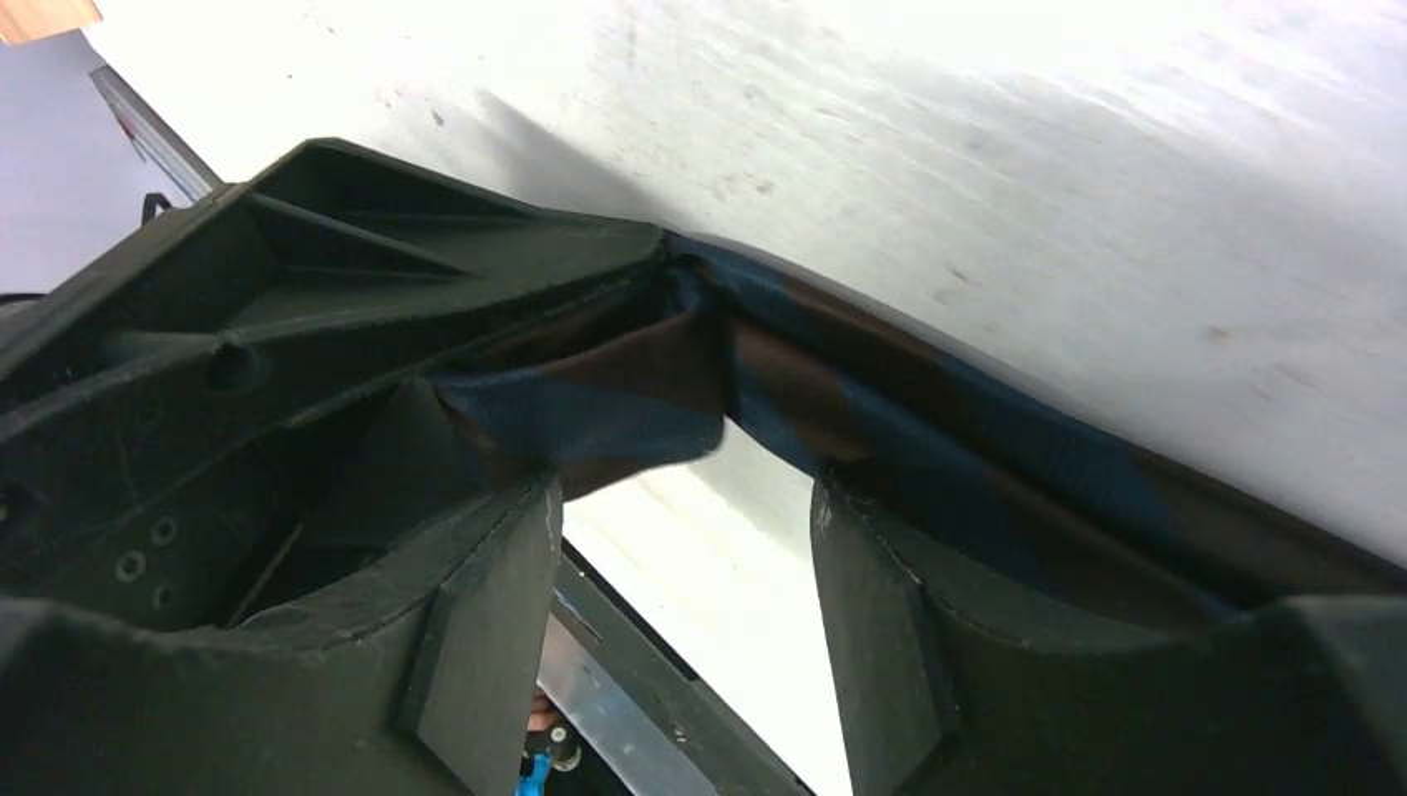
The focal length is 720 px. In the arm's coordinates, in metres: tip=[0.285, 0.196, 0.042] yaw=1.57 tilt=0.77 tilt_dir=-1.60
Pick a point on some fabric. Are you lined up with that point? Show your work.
Fabric: at (598, 398)
Where the gripper would land if it went straight down: (747, 431)
Error right in the image ≈ -0.018 m
Error up in the image ≈ 0.017 m
Image right, in the arm's axes = (cos(yaw), sin(yaw)) = (cos(1.57), sin(1.57)) = (0.001, 1.000)
Image up, in the arm's axes = (-sin(yaw), cos(yaw)) = (-1.000, 0.001)
Move = error right · image right + error up · image up = -0.018 · (0.001, 1.000) + 0.017 · (-1.000, 0.001) = (-0.017, -0.018) m
Target = tip + move = (0.285, 0.196) + (-0.017, -0.018) = (0.268, 0.178) m
Length of the move = √((-0.017)² + (-0.018)²) = 0.025 m
Lined up (within 0.02 m)? 0.025 ≥ 0.02, so no
